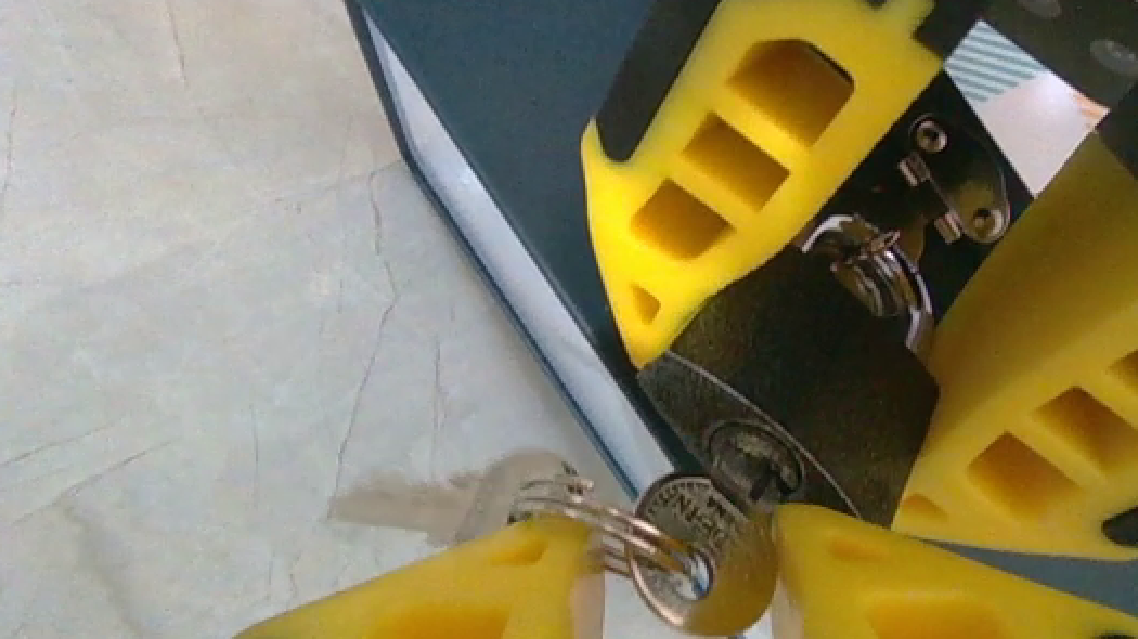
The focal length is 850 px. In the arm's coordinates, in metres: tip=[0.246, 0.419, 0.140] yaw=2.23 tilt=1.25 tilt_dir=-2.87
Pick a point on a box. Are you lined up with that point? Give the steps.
Box: at (510, 11)
Going straight down, the gripper lands at: (673, 554)
Offset right in the image ≈ -0.023 m
Offset up in the image ≈ 0.082 m
Image right, in the arm's axes = (cos(yaw), sin(yaw)) = (cos(2.23), sin(2.23)) = (-0.612, 0.790)
Image up, in the arm's axes = (-sin(yaw), cos(yaw)) = (-0.790, -0.612)
Move = offset right × image right + offset up × image up = -0.023 × (-0.612, 0.790) + 0.082 × (-0.790, -0.612) = (-0.051, -0.068) m
Target = tip + move = (0.246, 0.419) + (-0.051, -0.068) = (0.195, 0.351) m
Length of the move = √((-0.051)² + (-0.068)²) = 0.085 m
Lined up (within 0.02 m)? 0.085 ≥ 0.02, so no
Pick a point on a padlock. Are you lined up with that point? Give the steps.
Padlock: at (803, 369)
Going straight down, the gripper lands at: (673, 554)
Offset right in the image ≈ 0.007 m
Offset up in the image ≈ 0.020 m
Image right, in the arm's axes = (cos(yaw), sin(yaw)) = (cos(2.23), sin(2.23)) = (-0.612, 0.790)
Image up, in the arm's axes = (-sin(yaw), cos(yaw)) = (-0.790, -0.612)
Move = offset right × image right + offset up × image up = 0.007 × (-0.612, 0.790) + 0.020 × (-0.790, -0.612) = (-0.020, -0.007) m
Target = tip + move = (0.246, 0.419) + (-0.020, -0.007) = (0.226, 0.412) m
Length of the move = √((-0.020)² + (-0.007)²) = 0.021 m
Lined up (within 0.02 m)? 0.021 ≥ 0.02, so no
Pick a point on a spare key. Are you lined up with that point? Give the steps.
Spare key: at (434, 501)
Going straight down, the gripper lands at: (673, 554)
Offset right in the image ≈ 0.044 m (as if seen from straight overhead; perspective puts the point's pixel left of the landing spot)
Offset up in the image ≈ 0.043 m
Image right, in the arm's axes = (cos(yaw), sin(yaw)) = (cos(2.23), sin(2.23)) = (-0.612, 0.790)
Image up, in the arm's axes = (-sin(yaw), cos(yaw)) = (-0.790, -0.612)
Move = offset right × image right + offset up × image up = 0.044 × (-0.612, 0.790) + 0.043 × (-0.790, -0.612) = (-0.061, 0.008) m
Target = tip + move = (0.246, 0.419) + (-0.061, 0.008) = (0.185, 0.427) m
Length of the move = √((-0.061)² + 0.008²) = 0.062 m
Lined up (within 0.02 m)? 0.062 ≥ 0.02, so no
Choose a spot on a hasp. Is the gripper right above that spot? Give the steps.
Hasp: at (943, 167)
Going straight down, the gripper lands at: (673, 554)
Offset right in the image ≈ 0.032 m
Offset up in the image ≈ 0.060 m
Image right, in the arm's axes = (cos(yaw), sin(yaw)) = (cos(2.23), sin(2.23)) = (-0.612, 0.790)
Image up, in the arm's axes = (-sin(yaw), cos(yaw)) = (-0.790, -0.612)
Move = offset right × image right + offset up × image up = 0.032 × (-0.612, 0.790) + 0.060 × (-0.790, -0.612) = (-0.067, -0.011) m
Target = tip + move = (0.246, 0.419) + (-0.067, -0.011) = (0.179, 0.408) m
Length of the move = √((-0.067)² + (-0.011)²) = 0.068 m
Lined up (within 0.02 m)? 0.068 ≥ 0.02, so no
